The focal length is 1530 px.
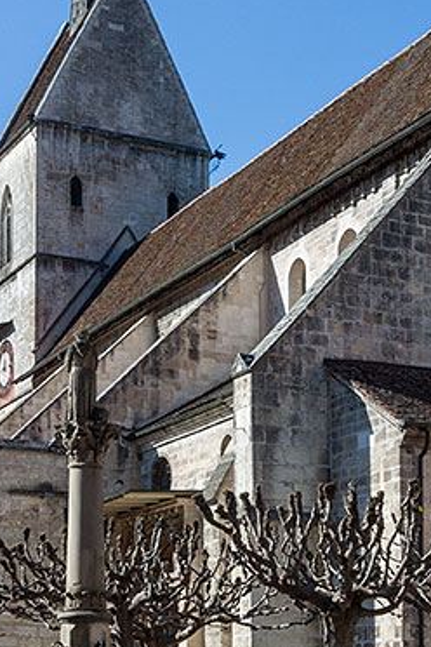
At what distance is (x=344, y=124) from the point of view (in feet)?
113

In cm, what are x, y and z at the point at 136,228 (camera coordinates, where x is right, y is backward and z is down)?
(-255, -4934, -305)

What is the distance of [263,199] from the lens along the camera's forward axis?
35443mm

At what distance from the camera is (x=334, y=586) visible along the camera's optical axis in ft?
65.1

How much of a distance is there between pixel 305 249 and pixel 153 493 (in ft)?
20.6

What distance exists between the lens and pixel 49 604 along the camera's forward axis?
78.0 feet

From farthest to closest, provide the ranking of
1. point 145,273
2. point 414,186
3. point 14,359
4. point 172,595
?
point 14,359
point 145,273
point 414,186
point 172,595

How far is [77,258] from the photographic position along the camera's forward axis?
4827 cm

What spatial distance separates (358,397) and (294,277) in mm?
7399

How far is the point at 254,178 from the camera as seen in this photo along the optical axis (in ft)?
128

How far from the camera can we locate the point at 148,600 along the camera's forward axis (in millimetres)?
21900

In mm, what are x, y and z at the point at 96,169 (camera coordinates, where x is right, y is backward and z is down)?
(-3823, -49242, -4941)

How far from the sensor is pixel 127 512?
31079mm

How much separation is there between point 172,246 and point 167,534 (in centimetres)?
1313

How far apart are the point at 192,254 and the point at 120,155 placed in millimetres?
13047

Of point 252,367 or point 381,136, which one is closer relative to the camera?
point 252,367

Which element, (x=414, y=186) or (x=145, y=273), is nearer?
(x=414, y=186)

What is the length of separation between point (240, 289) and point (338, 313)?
626 cm

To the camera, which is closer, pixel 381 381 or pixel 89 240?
pixel 381 381

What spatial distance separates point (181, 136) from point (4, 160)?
6072 mm

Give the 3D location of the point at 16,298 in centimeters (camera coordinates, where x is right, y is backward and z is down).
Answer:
(-645, -4970, -82)

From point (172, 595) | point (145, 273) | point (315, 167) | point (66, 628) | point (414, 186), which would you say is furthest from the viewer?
point (145, 273)

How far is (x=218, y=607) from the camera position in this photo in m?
22.8
